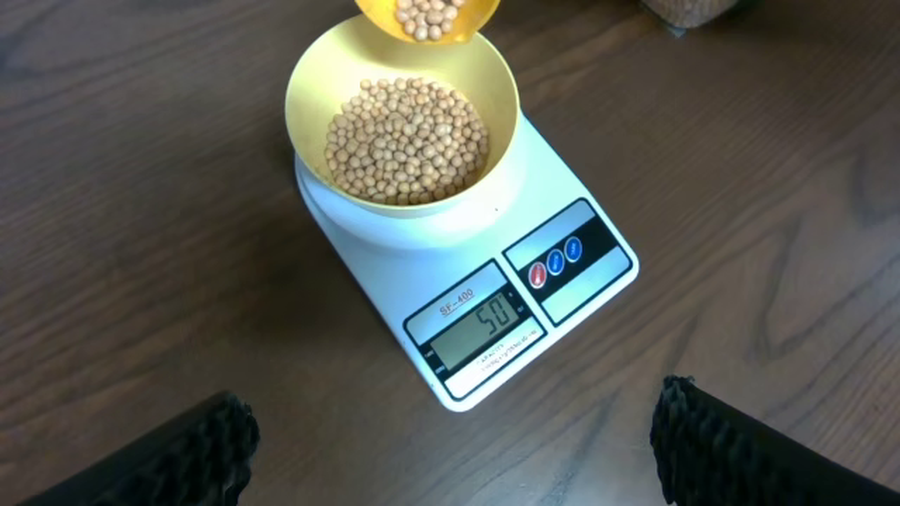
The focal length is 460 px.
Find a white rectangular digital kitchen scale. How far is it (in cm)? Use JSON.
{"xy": [480, 297], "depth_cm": 26.9}
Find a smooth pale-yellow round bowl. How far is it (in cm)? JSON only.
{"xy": [355, 54], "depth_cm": 26.0}
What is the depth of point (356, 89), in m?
0.275
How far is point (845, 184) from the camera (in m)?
0.337
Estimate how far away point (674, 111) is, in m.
0.346
